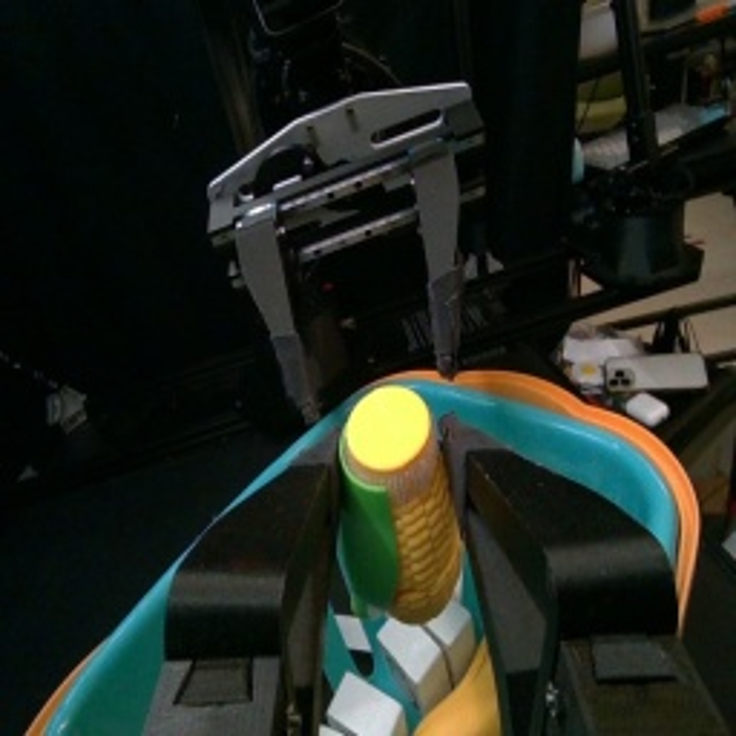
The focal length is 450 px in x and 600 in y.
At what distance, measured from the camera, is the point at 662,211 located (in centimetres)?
47.5

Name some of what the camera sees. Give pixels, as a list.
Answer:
- teal basket (619, 475)
- yellow corn (401, 513)

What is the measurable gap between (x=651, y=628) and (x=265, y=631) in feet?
0.20

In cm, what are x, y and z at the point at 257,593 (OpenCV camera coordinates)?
(-1.8, 2.6, 7.1)

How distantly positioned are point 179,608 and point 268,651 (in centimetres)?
1.5

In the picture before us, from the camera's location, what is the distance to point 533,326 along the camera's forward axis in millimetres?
510

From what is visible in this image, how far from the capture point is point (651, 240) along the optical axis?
48.2 cm

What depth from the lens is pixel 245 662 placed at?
71 mm

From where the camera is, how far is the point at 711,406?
0.54m

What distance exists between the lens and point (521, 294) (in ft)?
1.97

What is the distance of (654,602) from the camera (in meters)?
0.07

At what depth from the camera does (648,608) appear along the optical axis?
70mm

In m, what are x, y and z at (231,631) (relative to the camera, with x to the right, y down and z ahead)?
(-0.022, 0.031, 0.070)
